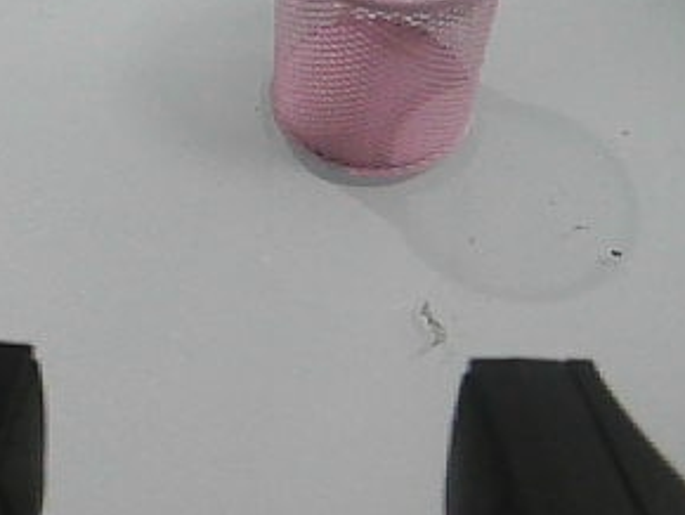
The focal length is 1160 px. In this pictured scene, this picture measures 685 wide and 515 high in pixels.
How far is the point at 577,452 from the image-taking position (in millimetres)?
101

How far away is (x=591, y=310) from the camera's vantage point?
421 mm

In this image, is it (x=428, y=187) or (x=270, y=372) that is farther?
(x=428, y=187)

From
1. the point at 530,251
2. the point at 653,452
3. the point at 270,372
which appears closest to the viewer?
the point at 653,452

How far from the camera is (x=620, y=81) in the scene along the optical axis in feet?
1.577

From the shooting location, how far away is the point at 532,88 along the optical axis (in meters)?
0.475

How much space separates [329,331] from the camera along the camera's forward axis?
41.0 centimetres

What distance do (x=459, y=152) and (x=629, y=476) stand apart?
362mm

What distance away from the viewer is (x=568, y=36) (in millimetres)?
492

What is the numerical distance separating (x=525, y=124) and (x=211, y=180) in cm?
12.8

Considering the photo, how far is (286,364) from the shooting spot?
0.402 m

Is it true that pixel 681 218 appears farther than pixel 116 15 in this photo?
No

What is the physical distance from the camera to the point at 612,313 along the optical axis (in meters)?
0.421

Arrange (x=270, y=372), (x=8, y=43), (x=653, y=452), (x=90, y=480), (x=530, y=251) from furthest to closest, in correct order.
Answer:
(x=8, y=43) → (x=530, y=251) → (x=270, y=372) → (x=90, y=480) → (x=653, y=452)

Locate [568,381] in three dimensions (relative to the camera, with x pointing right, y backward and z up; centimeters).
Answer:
(2.1, -11.3, -1.2)

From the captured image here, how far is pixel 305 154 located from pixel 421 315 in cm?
8.1

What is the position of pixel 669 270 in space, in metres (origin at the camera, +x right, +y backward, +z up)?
(0.118, -0.432, -0.004)

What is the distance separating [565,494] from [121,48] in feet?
1.342

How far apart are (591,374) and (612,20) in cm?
41.0

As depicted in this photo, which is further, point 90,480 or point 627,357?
point 627,357

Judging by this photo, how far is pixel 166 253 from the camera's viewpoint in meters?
0.423

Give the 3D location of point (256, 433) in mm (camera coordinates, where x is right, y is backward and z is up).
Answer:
(-29, -388, -58)

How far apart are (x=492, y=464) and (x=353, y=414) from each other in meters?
0.292
